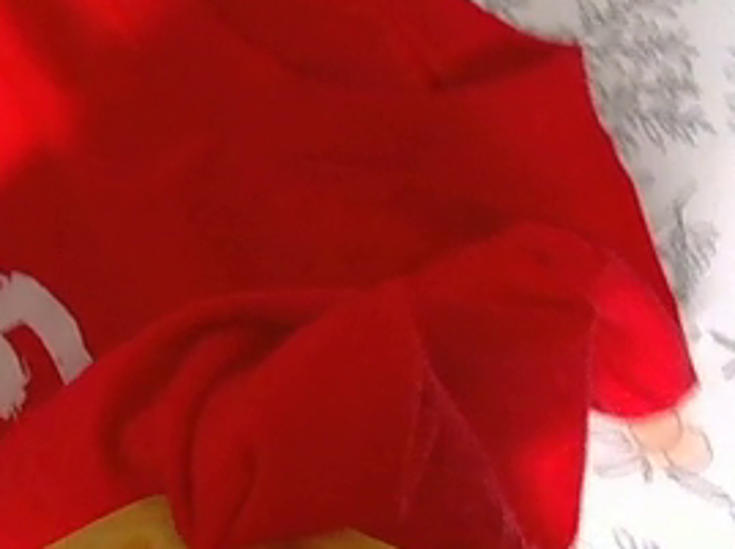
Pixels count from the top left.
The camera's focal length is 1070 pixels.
Looking through the camera, the spot at (607, 408) is about 24.9 centimetres away.
Measured from the camera, the spot at (416, 195) is 25.0 centimetres away.
The depth of the spot at (146, 299) is 26.7 centimetres.
The image puts the spot at (607, 386) at a depth of 24.2 centimetres.
The distance from the camera to the spot at (94, 184) is 26.8 centimetres.
Measured from the camera, the spot at (219, 157) is 26.1 centimetres away.
The camera sees the spot at (408, 102) at a depth of 24.8 centimetres.
